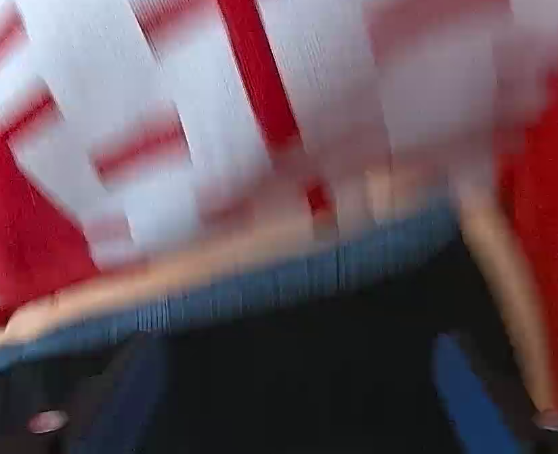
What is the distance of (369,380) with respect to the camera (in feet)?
0.756

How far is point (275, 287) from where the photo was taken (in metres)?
0.279

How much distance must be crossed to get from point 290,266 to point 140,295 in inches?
5.34

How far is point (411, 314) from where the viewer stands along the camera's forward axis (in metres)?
0.235

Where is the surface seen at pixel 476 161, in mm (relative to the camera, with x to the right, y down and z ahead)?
(120, -40, 234)

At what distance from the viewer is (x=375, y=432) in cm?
21.7

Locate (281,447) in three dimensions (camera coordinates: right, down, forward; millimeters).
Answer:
(0, 137, 236)

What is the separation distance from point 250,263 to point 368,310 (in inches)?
3.55

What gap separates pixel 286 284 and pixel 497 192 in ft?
0.494

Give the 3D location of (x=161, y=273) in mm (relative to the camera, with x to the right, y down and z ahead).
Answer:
(-94, 37, 325)

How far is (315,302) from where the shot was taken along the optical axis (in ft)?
0.862

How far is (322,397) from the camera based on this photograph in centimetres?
23.8

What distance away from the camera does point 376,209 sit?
261mm

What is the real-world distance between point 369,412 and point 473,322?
0.259 ft

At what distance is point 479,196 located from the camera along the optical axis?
24.2cm

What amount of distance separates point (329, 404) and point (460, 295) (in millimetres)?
101

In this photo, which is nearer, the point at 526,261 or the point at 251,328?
the point at 526,261

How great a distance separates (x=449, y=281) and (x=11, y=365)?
462 millimetres

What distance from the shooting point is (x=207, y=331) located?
0.291 meters
